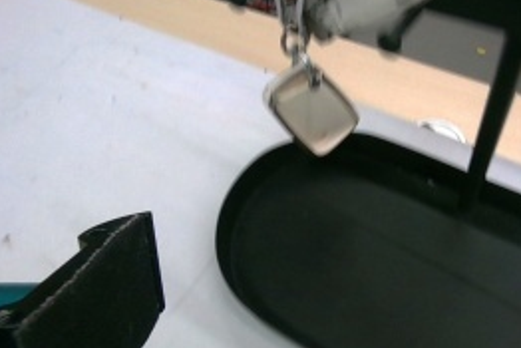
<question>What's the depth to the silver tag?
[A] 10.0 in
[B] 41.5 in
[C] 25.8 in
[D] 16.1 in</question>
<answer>[A]</answer>
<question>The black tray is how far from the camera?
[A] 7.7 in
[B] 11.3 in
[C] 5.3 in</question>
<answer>[B]</answer>
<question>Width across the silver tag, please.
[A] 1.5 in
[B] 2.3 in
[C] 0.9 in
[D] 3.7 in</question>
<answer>[A]</answer>
